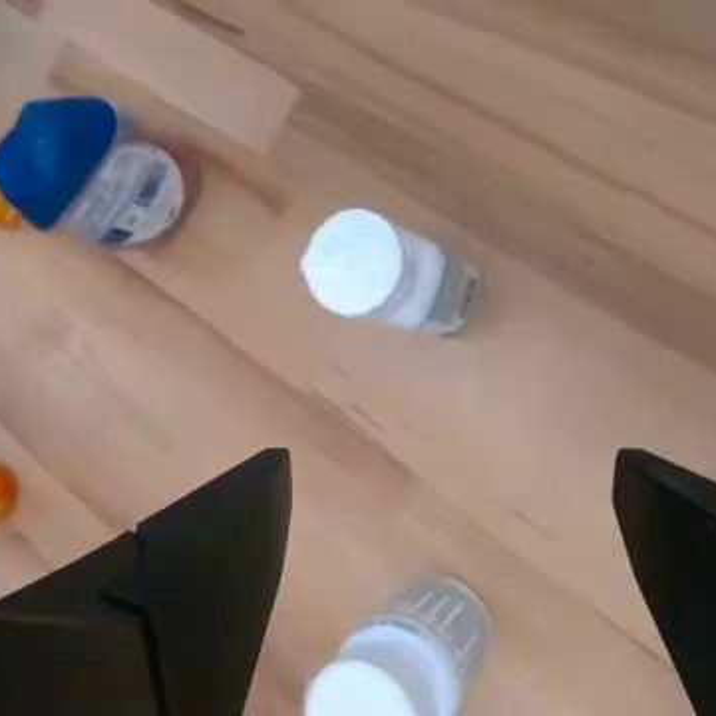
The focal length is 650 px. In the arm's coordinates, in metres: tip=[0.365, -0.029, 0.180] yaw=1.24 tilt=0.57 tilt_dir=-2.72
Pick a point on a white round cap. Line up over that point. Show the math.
White round cap: pixel (353, 259)
Spot straight below the gripper: (598, 425)
Gap right in the picture ≈ -0.074 m
Gap up in the picture ≈ 0.061 m
Picture right, in the arm's axes = (cos(yaw), sin(yaw)) = (cos(1.24), sin(1.24)) = (0.325, 0.946)
Picture up, in the arm's axes = (-sin(yaw), cos(yaw)) = (-0.946, 0.325)
Move = gap right · picture right + gap up · picture up = -0.074 · (0.325, 0.946) + 0.061 · (-0.946, 0.325) = (-0.082, -0.050) m
Goal = tip + move = (0.365, -0.029) + (-0.082, -0.050) = (0.283, -0.079) m
Distance to move = √((-0.082)² + (-0.050)²) = 0.096 m
Already lined up (within 0.02 m)? 0.096 ≥ 0.02, so no
